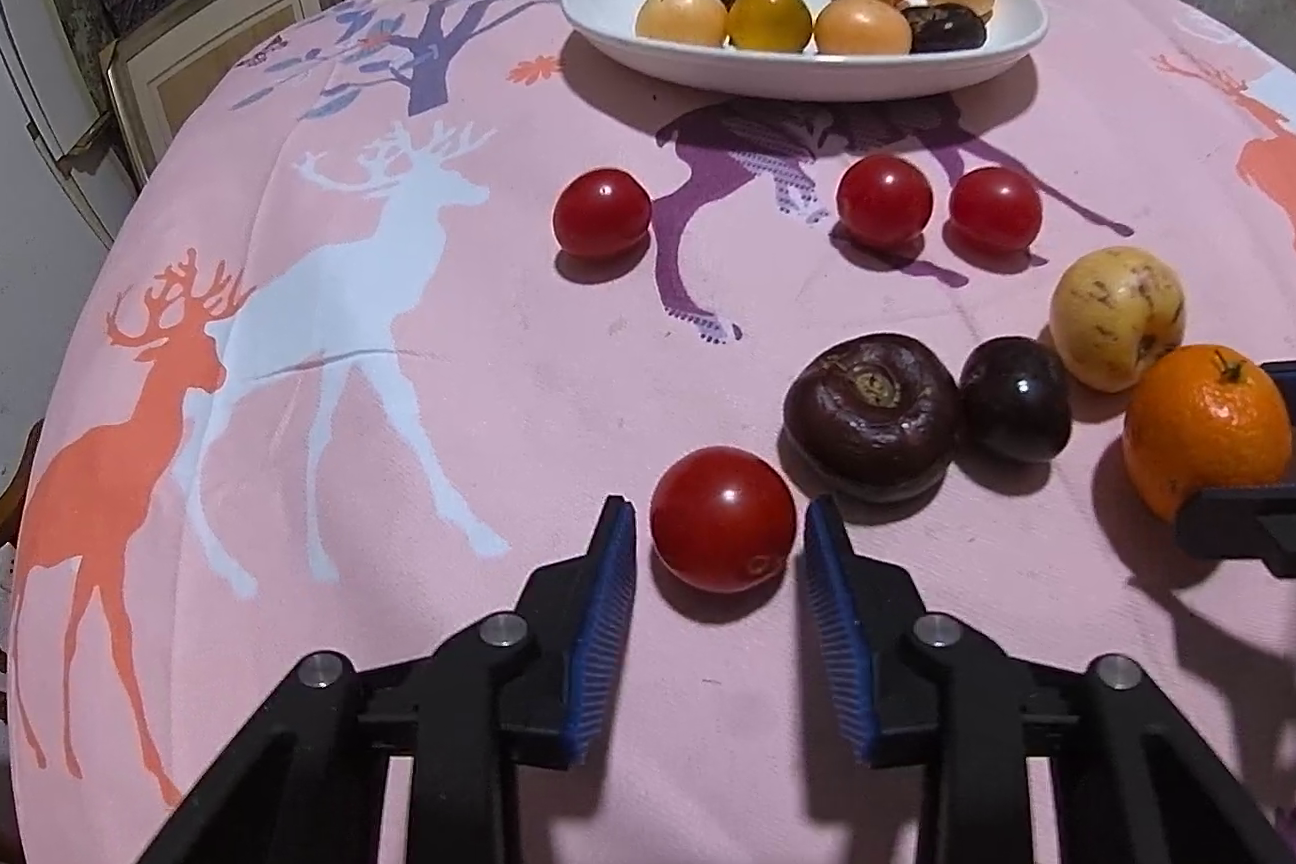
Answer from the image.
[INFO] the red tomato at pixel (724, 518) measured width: 2.9 centimeters
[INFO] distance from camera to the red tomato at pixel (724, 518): 11.3 centimeters
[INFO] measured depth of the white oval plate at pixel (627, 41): 22.0 centimeters
